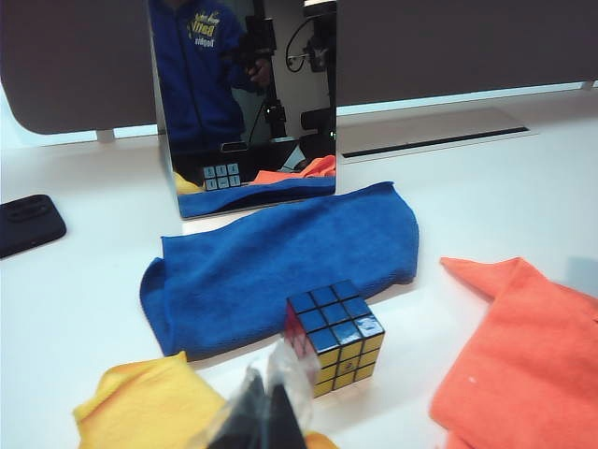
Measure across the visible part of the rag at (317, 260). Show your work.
Actual size ≈ 29.5 cm
Edges: (143, 309), (418, 232)
Size in the image = √((418 - 143)² + (309 - 232)²) = 286 px
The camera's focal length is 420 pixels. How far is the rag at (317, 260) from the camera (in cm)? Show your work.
Distance from the camera = focal length · actual size / size in the image = 420 · 29.5 / 286 = 43.3 cm
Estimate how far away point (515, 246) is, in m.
0.49
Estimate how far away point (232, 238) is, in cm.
43.8
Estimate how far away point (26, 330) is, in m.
0.36
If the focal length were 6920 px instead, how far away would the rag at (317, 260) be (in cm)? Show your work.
Distance from the camera = focal length · actual size / size in the image = 6920 · 29.5 / 286 = 713.8 cm
